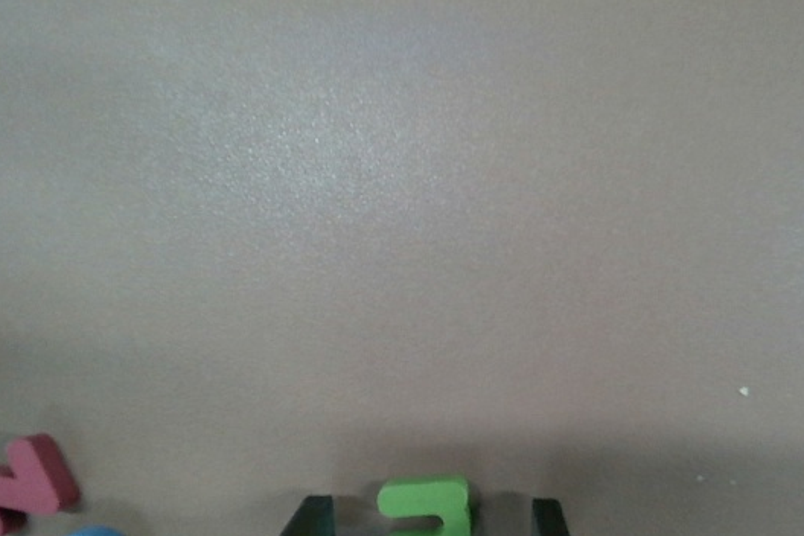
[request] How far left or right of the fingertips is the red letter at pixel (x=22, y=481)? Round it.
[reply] Left by 11 centimeters.
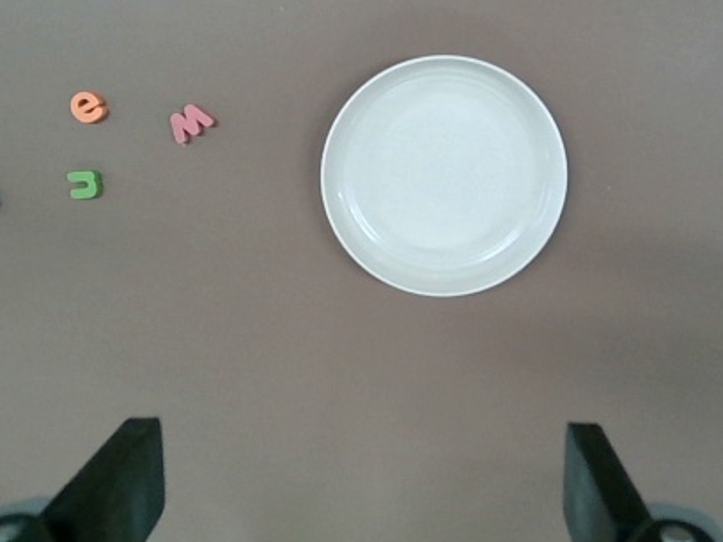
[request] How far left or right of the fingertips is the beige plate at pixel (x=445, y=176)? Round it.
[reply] Right by 4 centimeters.
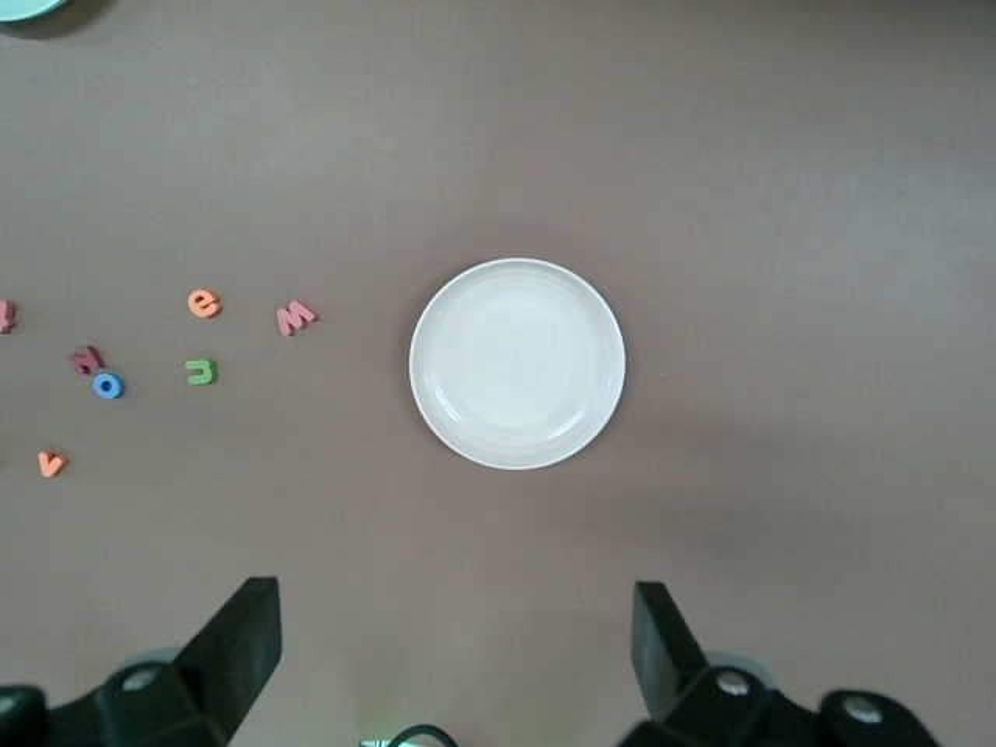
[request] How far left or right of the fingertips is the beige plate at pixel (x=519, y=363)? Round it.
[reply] Right by 3 centimeters.
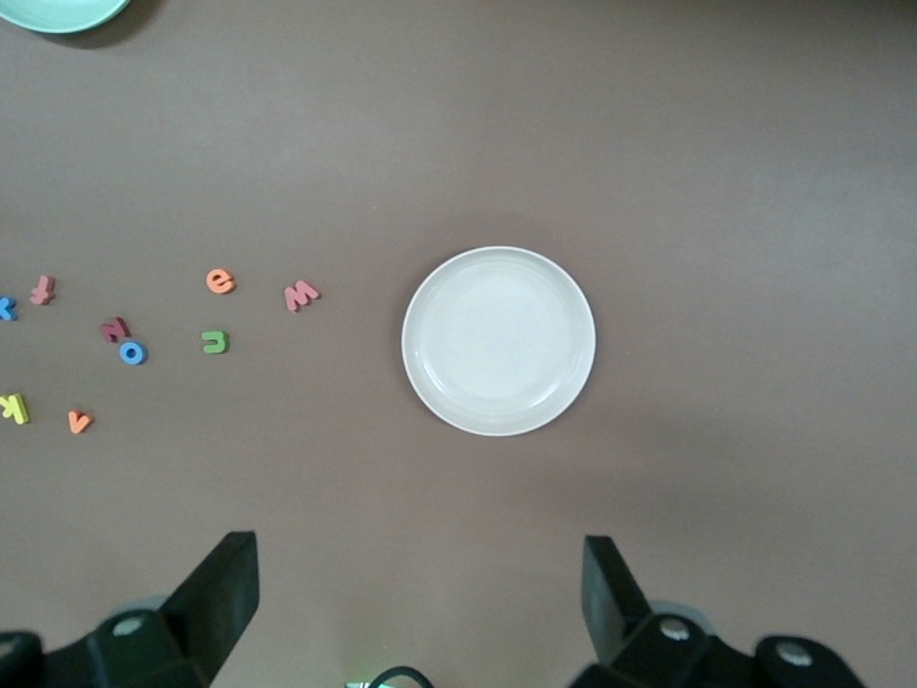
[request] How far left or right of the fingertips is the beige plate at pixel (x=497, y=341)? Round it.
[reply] Right by 5 centimeters.
